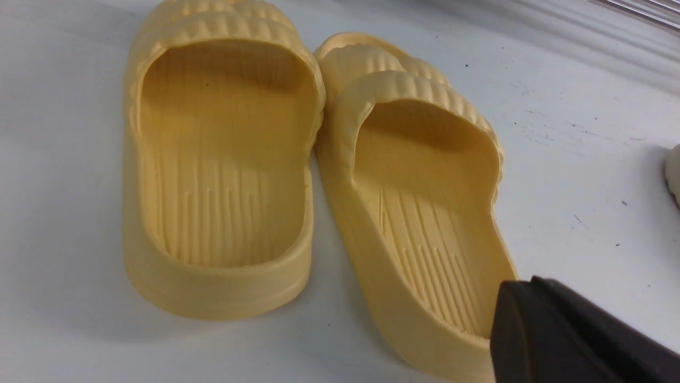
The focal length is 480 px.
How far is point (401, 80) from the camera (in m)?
0.247
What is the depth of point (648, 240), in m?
0.342
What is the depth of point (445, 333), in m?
0.195
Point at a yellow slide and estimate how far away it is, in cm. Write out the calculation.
Pixel: (424, 213)
Endpoints: (334, 217), (496, 199)
Apparent span = √((496 - 334)² + (217 - 199)²) = 163 px
Actual span ≈ 9.3 cm
Distance from the camera = focal length · actual span / apparent span = 480 · 9.3 / 163 = 27.4 cm
